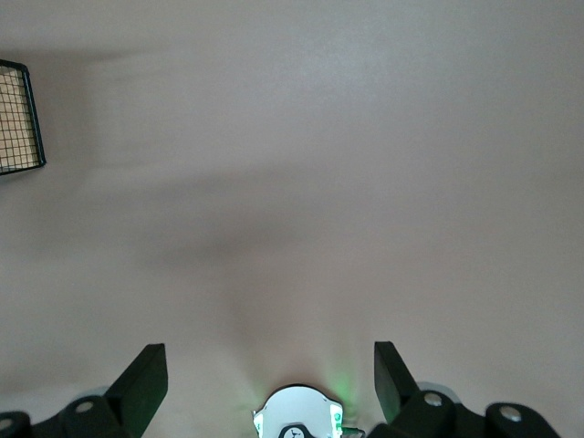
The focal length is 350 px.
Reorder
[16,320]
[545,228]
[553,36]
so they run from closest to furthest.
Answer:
[553,36] → [545,228] → [16,320]

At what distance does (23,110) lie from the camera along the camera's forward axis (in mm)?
550

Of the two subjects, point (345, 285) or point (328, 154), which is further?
point (345, 285)

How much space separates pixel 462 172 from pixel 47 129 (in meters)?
0.696

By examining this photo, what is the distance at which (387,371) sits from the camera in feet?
0.411

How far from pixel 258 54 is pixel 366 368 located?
0.619 metres

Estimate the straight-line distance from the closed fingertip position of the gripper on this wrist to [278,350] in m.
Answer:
0.576

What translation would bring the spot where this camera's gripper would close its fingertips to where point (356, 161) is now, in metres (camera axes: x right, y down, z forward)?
(0.115, -0.160, 0.430)

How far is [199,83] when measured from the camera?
1.827 feet

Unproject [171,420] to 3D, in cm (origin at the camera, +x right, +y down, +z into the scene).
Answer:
(-26.5, 43.0, 75.3)

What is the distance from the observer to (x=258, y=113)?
57.1cm

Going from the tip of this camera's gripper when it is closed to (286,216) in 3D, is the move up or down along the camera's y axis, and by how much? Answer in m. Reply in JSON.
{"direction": "up", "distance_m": 0.066}

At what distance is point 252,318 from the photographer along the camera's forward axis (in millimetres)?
680

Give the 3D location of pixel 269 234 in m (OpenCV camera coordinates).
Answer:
(-0.044, 0.024, 0.630)

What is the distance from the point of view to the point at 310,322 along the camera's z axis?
684 millimetres

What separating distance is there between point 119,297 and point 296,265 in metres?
0.341

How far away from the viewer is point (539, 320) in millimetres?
686

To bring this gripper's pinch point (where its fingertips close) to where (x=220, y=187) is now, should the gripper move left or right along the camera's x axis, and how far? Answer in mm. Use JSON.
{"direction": "left", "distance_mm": 116}

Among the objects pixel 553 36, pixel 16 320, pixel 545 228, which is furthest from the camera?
pixel 16 320

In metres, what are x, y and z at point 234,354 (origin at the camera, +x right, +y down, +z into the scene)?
(-0.119, 0.268, 0.704)

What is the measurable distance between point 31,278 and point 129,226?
222mm

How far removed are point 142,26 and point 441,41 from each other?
1.503 ft

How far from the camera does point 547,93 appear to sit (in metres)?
0.563

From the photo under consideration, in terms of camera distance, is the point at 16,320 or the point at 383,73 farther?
the point at 16,320

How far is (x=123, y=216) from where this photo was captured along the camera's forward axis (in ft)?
2.032

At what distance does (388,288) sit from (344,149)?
0.275 meters
